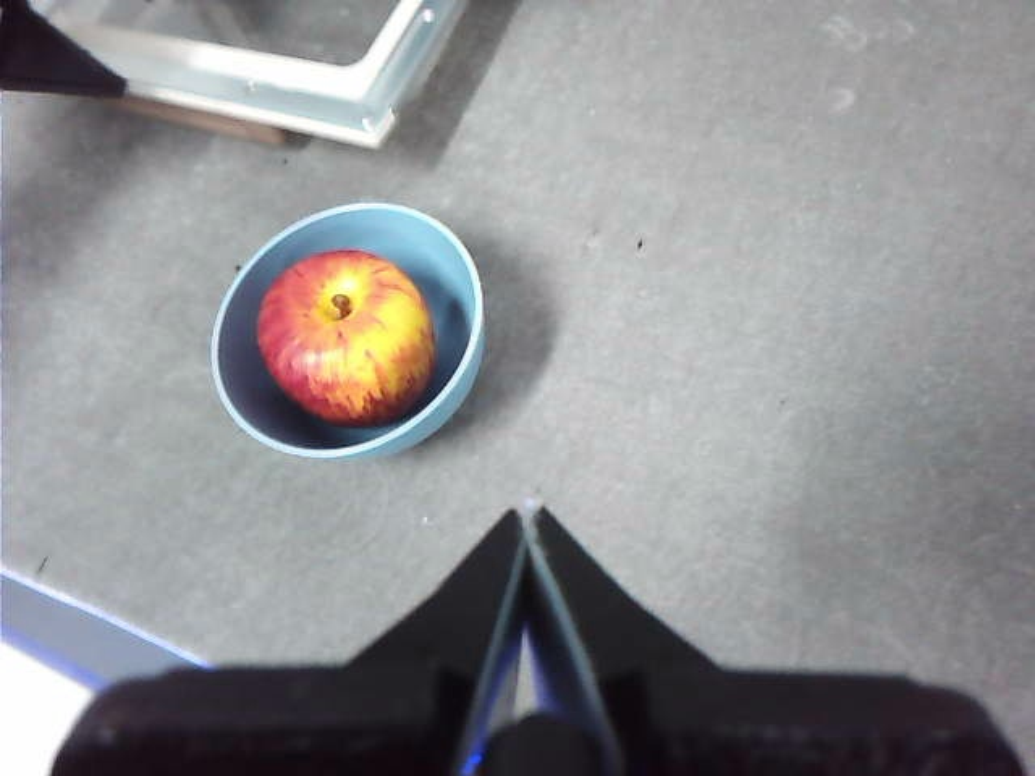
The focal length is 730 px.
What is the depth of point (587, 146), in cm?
39.1
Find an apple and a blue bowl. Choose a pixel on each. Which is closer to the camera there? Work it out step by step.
Apple: at (346, 332), depth ≈ 29.4 cm
Blue bowl: at (397, 233), depth ≈ 34.2 cm
Comparison: 29.4 < 34.2
Closer to the camera: apple
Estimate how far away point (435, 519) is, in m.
0.329
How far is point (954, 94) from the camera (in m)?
0.361
